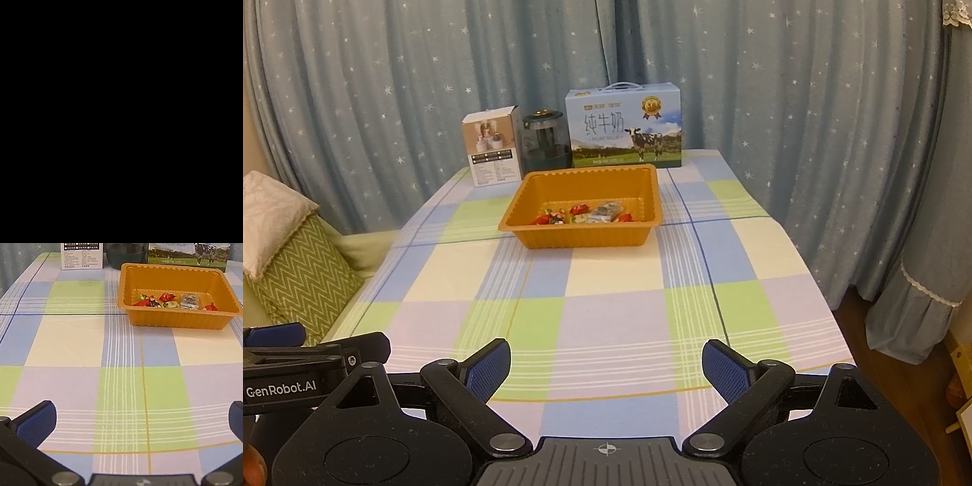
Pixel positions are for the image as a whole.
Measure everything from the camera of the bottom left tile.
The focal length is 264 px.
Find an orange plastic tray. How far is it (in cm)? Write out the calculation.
Position in the image: (178, 319)
Edges: (118, 293), (238, 300)
Size in pixels = sqrt((238 - 118)^2 + (300 - 293)^2) = 120 px
Real size ≈ 27.2 cm
Distance from the camera = focal length * real size / size in pixels = 264 * 27.2 / 120 = 59.8 cm
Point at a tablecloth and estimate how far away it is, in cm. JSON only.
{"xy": [136, 377], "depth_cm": 45.9}
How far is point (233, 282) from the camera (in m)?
0.804
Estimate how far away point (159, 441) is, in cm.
35.9
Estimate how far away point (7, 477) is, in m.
0.055
